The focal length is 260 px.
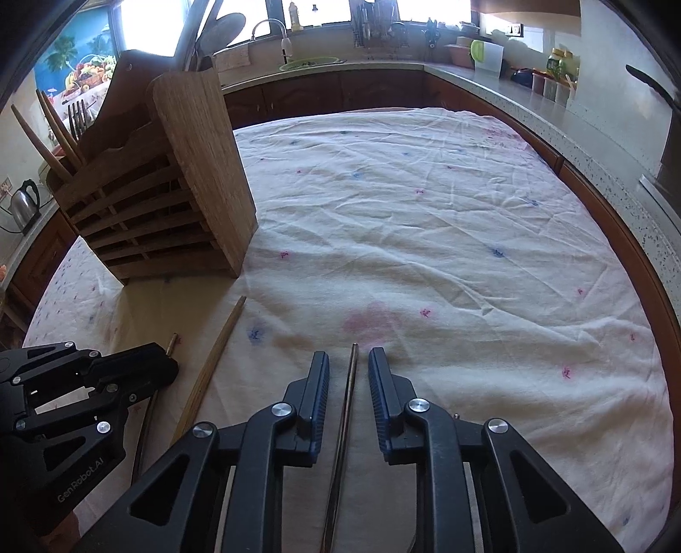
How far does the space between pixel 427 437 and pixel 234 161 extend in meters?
0.187

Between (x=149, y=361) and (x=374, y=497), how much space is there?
131 mm

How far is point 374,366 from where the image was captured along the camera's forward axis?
0.353 ft

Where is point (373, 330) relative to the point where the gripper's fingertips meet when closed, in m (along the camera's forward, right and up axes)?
(0.007, 0.013, 0.016)

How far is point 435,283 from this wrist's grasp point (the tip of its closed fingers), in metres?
0.070

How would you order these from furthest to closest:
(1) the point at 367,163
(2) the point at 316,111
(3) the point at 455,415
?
(2) the point at 316,111, (1) the point at 367,163, (3) the point at 455,415

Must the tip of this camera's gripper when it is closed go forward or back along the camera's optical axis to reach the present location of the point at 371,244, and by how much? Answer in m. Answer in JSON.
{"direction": "forward", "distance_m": 0.044}

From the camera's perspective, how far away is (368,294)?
0.490 feet

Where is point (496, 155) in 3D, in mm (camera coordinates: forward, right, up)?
(254, 187, 170)

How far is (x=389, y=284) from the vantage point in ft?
0.500

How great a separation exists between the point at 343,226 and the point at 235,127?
4.080 ft

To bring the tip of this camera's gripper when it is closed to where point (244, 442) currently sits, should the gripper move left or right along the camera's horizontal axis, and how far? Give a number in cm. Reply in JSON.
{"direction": "left", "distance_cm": 3.0}

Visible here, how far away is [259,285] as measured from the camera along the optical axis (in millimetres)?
162

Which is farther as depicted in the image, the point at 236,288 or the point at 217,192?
the point at 236,288

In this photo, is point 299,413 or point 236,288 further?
point 236,288

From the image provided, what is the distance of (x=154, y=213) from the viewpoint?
12.4cm

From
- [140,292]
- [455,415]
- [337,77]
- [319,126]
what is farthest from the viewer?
[337,77]

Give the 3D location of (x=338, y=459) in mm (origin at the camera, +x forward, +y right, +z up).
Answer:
(98, -4, -73)

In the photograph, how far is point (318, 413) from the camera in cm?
8.1

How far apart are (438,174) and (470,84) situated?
19.44 inches

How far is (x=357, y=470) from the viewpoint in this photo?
9.4cm

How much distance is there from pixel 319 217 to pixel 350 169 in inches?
3.19

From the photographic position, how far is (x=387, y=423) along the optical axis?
0.242ft

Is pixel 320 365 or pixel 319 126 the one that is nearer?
pixel 320 365

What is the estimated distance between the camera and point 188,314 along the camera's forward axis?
15.3 centimetres

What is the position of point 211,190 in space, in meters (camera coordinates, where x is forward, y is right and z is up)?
(0.131, -0.079, 0.059)

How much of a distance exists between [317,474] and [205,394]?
73 mm
